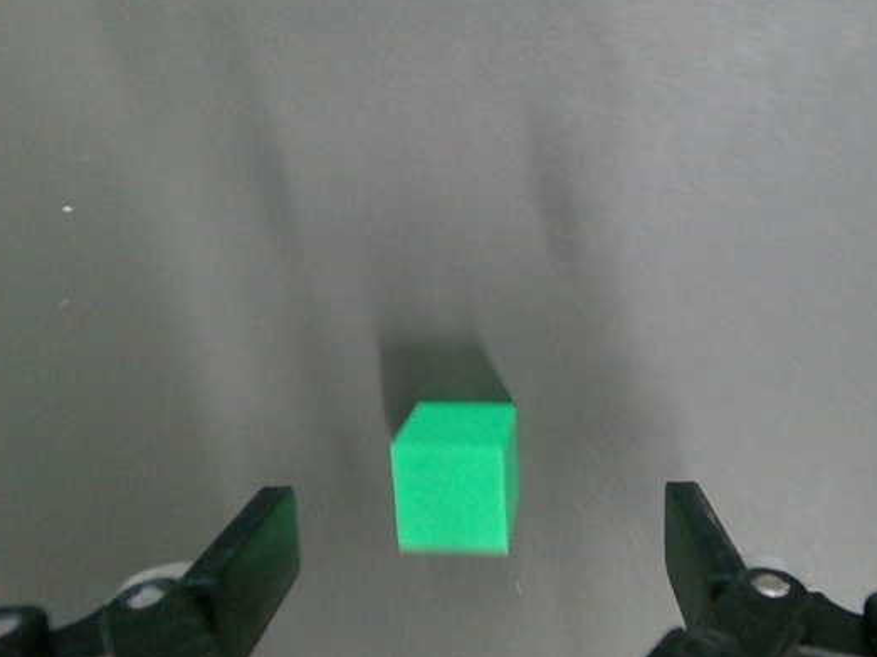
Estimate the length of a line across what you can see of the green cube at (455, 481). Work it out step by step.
Physical size ≈ 4.8 cm
Opposite edges: (455, 404), (455, 551)
Size in the image = 551 - 404 = 147 px
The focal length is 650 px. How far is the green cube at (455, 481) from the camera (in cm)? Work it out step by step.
Distance from the camera = focal length · physical size / size in the image = 650 · 4.8 / 147 = 21.2 cm
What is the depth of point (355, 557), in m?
0.247
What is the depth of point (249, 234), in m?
0.224
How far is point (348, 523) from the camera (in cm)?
24.4
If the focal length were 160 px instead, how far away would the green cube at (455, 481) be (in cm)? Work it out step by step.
Distance from the camera = focal length · physical size / size in the image = 160 · 4.8 / 147 = 5.2 cm
